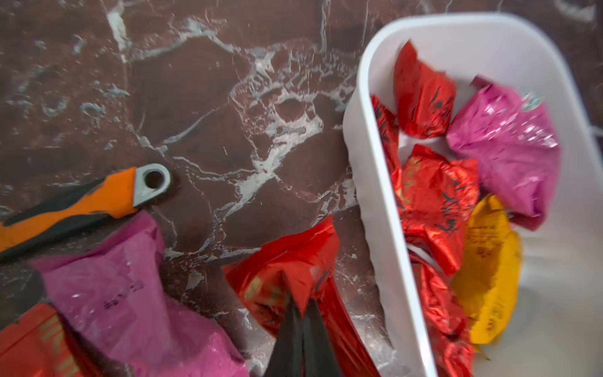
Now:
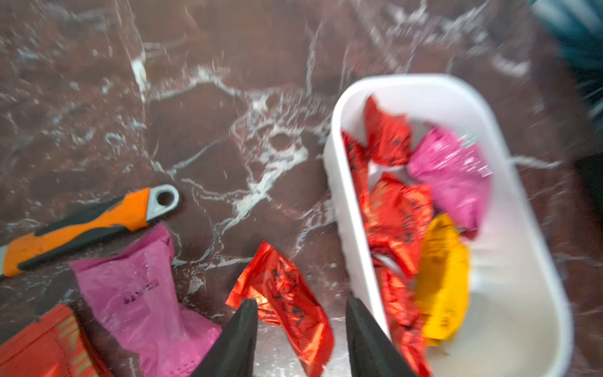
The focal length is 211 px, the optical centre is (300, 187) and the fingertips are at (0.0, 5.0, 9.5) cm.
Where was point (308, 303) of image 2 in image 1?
[327, 304]
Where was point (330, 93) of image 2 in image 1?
[349, 49]
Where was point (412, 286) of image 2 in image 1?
[450, 282]
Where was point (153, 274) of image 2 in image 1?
[137, 274]
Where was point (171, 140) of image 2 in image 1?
[159, 110]
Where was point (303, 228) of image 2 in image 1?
[318, 213]
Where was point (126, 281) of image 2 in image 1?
[104, 282]
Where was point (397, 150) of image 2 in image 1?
[436, 117]
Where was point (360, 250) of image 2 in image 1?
[396, 243]
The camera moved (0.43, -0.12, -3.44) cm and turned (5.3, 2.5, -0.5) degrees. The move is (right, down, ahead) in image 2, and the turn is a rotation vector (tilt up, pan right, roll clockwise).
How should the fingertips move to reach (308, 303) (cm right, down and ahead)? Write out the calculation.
Match in image 1: (327, 304)
Lens distortion: small
With the camera's turn undone = (327, 304) rotated by (-5.3, -2.5, 0.5) degrees = (318, 331)
Parallax in y = 331 - 303 = 28 px
Pixels from centre = 331 - 187 = 144 px
Depth = (focal length * move down - pixels from centre * move ahead) / parallax = (211 * (-0.12) - 144 * (-3.44)) / 28 = (-25.32 - (-495.36)) / 28 = 470.04 / 28 = 16.8 cm
Right of the camera: about 0.6 cm
Down from the camera: about 8.7 cm
From the fingertips = (right, down, depth) - fingertips = (0.6, 8.7, 16.8) - (0.0, 5.0, 9.5) = (0.6, 3.7, 7.3) cm
Would the fingertips close on that exact spot? no
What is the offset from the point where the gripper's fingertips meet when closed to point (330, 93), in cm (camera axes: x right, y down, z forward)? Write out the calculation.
Match in image 1: (349, 49)
Lens distortion: small
With the camera's turn undone = (349, 49) rotated by (-5.3, -2.5, 0.5) degrees = (338, 77)
Parallax in y = 77 - 93 = -16 px
Pixels from centre = 77 - 187 = -110 px
Depth = (focal length * move down - pixels from centre * move ahead) / parallax = (211 * (-0.12) - (-110) * (-3.44)) / (-16) = (-25.32 - 378.4) / (-16) = -403.72 / (-16) = 25.2 cm
Right of the camera: about 3.6 cm
Down from the camera: about -10.5 cm
From the fingertips = (right, down, depth) - fingertips = (3.6, -10.5, 25.2) - (0.0, 5.0, 9.5) = (3.6, -15.5, 15.7) cm
Would the fingertips close on that exact spot? no
